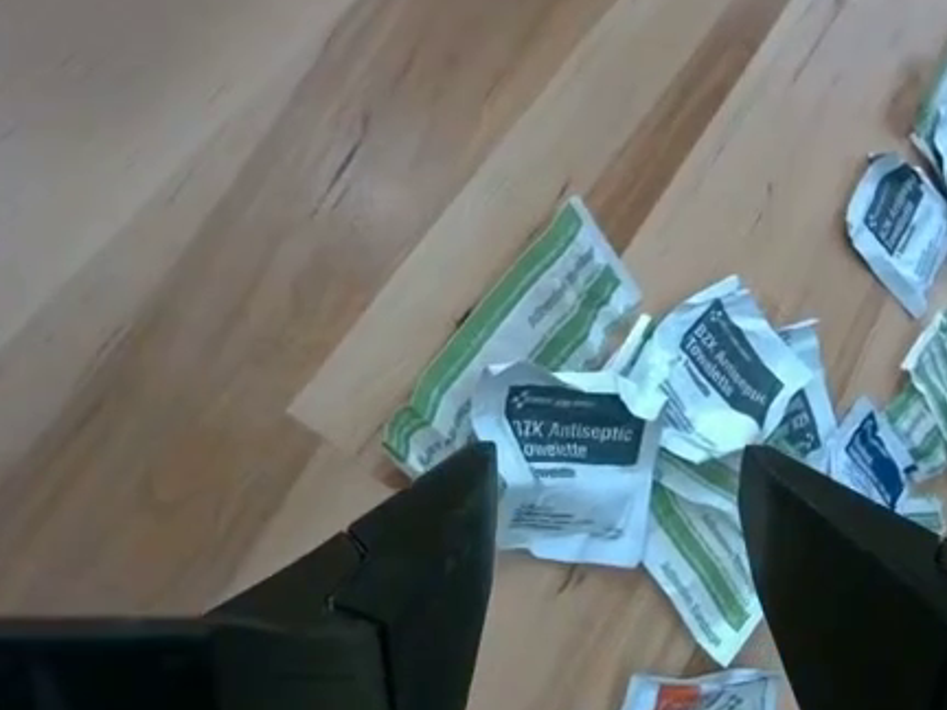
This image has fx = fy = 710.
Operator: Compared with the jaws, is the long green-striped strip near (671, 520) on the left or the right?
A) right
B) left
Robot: A
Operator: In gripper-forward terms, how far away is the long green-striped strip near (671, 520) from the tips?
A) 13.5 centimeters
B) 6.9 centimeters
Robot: B
